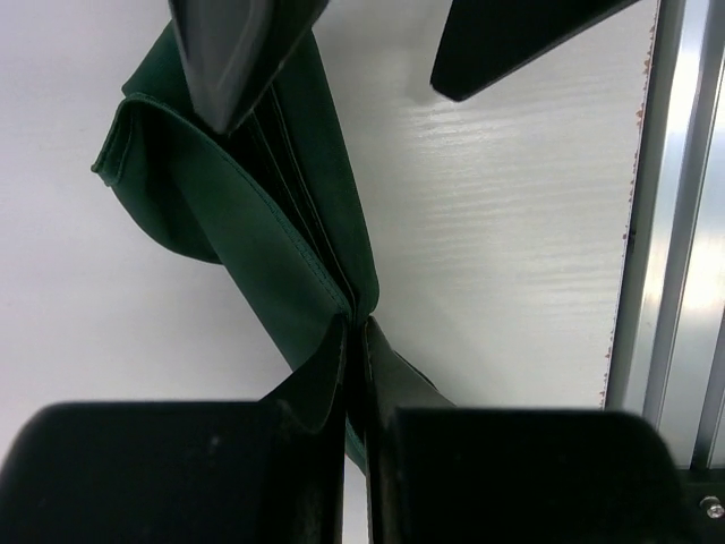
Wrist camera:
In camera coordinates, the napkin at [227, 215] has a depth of 6.0 inches.
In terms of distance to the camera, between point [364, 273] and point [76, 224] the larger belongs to point [76, 224].
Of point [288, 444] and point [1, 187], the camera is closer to point [288, 444].
